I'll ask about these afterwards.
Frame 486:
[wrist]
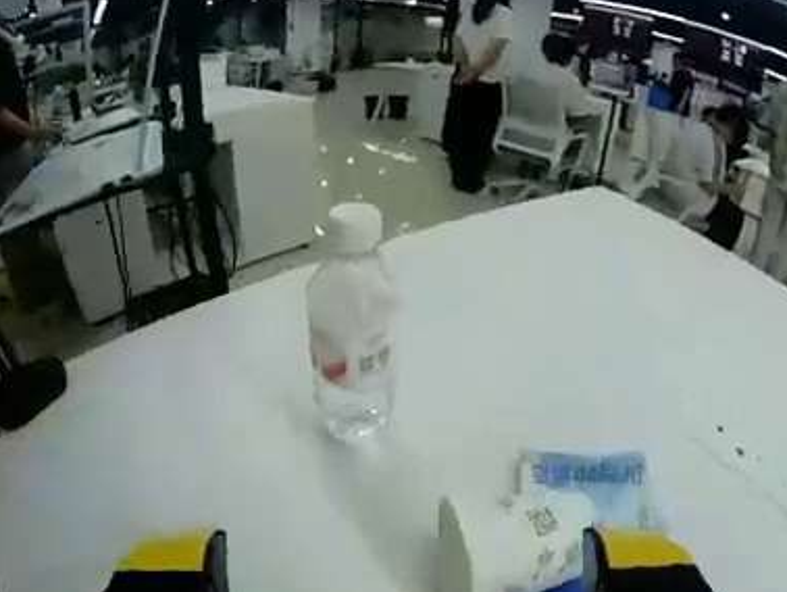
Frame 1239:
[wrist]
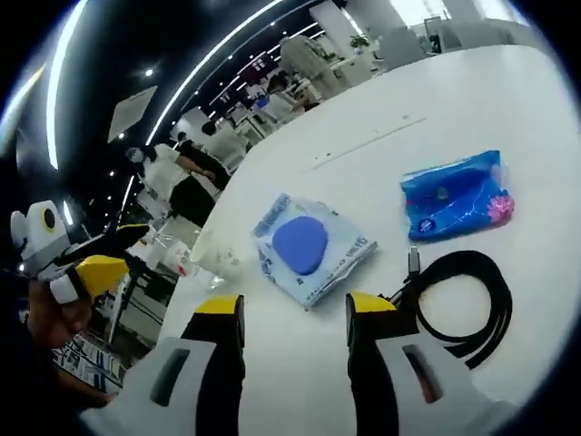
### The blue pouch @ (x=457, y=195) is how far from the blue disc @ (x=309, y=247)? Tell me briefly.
The Euclidean distance from the blue disc @ (x=309, y=247) to the blue pouch @ (x=457, y=195) measures 19.2 cm.

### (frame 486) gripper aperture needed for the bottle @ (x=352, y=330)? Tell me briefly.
The span of the bottle @ (x=352, y=330) from edge to edge is 5.5 cm.

